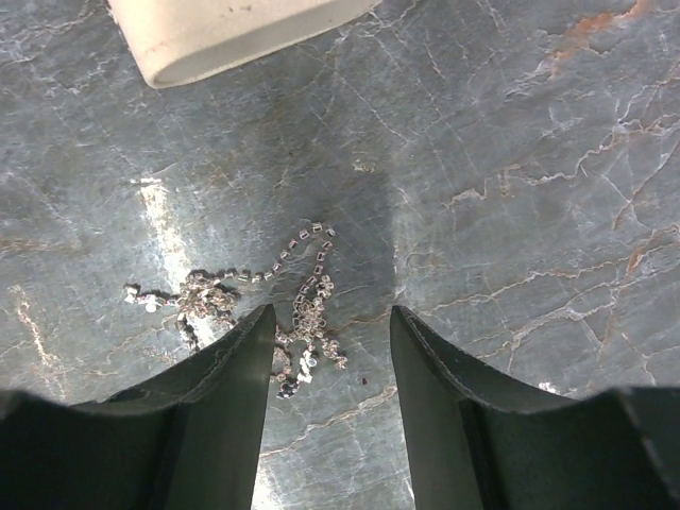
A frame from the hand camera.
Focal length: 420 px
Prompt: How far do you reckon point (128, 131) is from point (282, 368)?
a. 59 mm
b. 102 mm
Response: b

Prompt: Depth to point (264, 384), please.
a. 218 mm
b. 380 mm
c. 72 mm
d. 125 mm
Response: d

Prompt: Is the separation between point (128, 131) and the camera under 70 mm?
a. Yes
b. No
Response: b

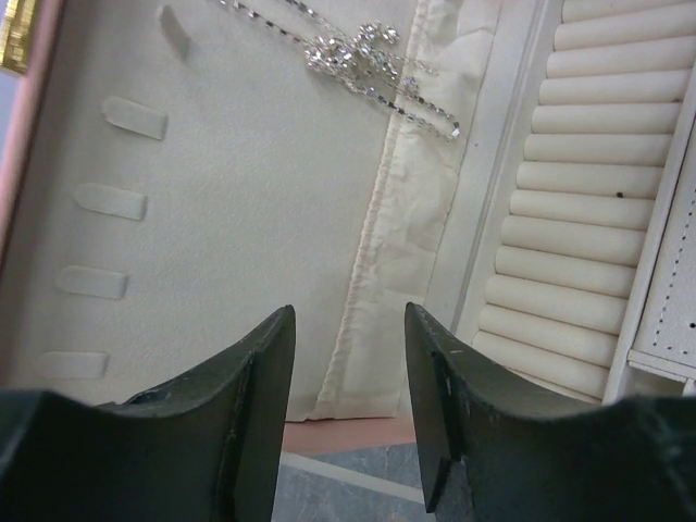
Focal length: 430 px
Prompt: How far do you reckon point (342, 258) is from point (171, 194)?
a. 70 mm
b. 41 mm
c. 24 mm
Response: a

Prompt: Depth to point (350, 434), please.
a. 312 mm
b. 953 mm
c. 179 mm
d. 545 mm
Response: c

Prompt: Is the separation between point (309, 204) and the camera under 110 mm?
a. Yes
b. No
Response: b

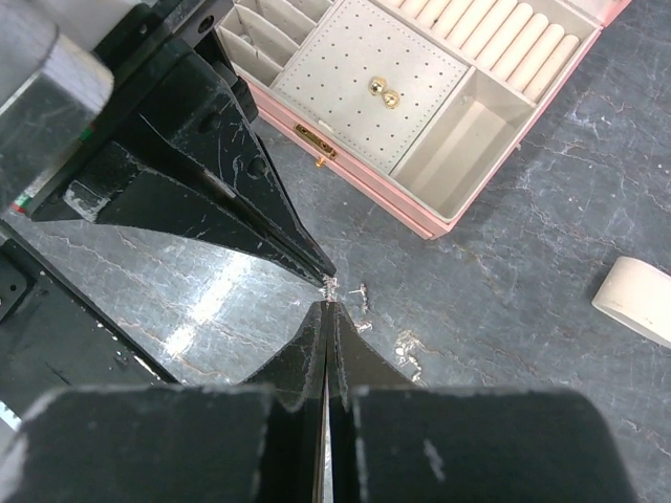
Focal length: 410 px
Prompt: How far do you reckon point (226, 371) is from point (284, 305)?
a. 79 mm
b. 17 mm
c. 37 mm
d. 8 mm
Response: a

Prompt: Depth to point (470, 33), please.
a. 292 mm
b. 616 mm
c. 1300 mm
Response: a

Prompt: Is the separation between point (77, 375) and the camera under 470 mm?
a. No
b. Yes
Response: b

